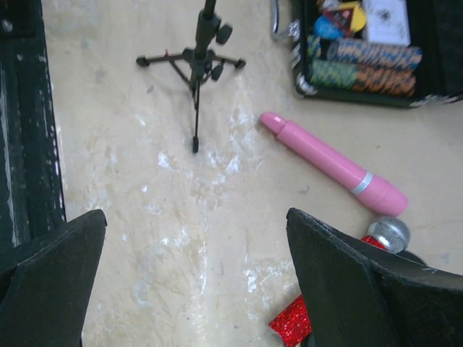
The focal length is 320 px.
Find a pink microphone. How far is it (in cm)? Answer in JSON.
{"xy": [380, 195], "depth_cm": 42.7}
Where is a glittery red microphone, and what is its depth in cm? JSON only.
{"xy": [388, 236], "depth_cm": 41.1}
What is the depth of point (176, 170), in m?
0.45
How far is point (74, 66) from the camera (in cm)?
46.3
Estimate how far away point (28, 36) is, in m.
0.46
